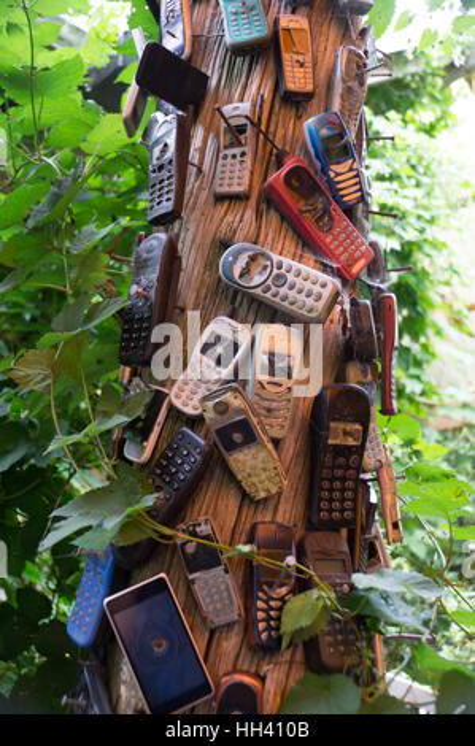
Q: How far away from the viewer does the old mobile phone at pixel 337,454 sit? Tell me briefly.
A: Maybe 0.869 m.
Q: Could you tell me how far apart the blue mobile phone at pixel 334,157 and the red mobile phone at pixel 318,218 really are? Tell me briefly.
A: About 0.068 m apart.
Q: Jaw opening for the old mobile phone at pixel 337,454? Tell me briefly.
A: Somewhere near 0.050 m.
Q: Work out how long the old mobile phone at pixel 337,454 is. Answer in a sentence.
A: It's about 0.142 m long.
